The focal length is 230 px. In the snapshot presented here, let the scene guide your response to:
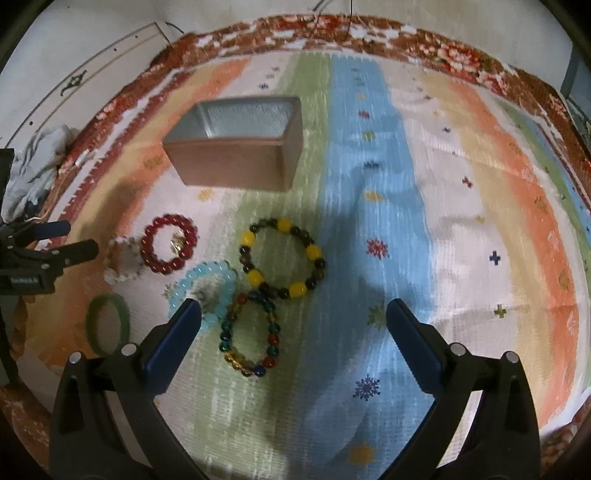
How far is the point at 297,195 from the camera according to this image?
237mm

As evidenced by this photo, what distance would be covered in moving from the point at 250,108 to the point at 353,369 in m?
0.295

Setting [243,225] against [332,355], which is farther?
[243,225]

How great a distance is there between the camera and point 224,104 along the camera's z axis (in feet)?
0.796

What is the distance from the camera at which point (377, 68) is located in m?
0.409

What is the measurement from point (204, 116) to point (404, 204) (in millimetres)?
273

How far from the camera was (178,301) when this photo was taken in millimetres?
184

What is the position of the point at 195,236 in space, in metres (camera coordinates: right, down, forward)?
(-0.105, -0.002, 0.222)

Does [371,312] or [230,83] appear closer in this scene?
[371,312]

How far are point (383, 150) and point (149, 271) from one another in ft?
1.014

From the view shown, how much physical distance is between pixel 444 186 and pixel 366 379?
23.1 centimetres

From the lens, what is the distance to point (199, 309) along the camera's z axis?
106 millimetres

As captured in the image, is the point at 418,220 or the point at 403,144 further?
the point at 403,144

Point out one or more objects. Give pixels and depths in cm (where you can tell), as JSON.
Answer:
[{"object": "multicoloured bead bracelet", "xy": [250, 332]}, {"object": "striped cloth", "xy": [462, 206], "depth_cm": 21.3}]

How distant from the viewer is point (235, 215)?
0.231 meters

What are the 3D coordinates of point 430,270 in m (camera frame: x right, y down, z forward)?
(0.122, 0.029, 0.179)

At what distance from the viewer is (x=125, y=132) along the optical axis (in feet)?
1.229

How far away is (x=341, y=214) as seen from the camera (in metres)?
0.218
